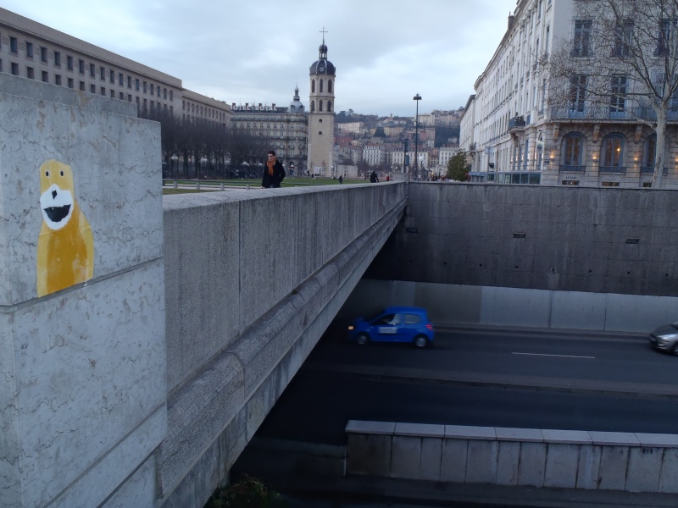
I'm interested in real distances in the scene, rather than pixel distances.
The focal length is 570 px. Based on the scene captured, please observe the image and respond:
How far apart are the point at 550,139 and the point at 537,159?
7.83 feet

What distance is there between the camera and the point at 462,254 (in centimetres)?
2628

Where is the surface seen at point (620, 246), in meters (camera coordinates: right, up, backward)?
(12.40, 0.32, -24.89)

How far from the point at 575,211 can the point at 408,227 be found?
7401 mm

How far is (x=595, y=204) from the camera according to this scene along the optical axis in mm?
24766

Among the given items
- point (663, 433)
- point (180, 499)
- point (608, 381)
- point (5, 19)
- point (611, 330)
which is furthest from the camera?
point (611, 330)

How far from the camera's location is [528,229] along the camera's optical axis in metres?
25.5

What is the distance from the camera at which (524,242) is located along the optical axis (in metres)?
25.6

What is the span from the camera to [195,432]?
2.73 m

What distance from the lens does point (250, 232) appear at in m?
3.78

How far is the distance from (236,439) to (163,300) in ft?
5.31

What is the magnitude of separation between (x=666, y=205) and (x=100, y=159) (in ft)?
88.7

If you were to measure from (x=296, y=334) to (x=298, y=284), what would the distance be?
2.10 feet

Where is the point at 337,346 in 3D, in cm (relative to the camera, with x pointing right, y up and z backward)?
(-5, -350, -2133)

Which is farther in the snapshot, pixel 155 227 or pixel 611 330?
pixel 611 330

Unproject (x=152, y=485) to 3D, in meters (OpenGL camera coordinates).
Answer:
(-0.76, -0.95, -2.31)

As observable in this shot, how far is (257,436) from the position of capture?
1285 cm

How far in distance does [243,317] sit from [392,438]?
31.1 feet

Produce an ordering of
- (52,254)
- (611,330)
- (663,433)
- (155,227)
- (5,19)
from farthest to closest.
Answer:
(611,330) > (663,433) > (5,19) > (155,227) > (52,254)

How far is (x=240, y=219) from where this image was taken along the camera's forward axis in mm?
3516

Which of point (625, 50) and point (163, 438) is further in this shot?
point (625, 50)

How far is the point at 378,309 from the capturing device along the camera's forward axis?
2733cm

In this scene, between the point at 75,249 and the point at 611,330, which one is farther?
the point at 611,330
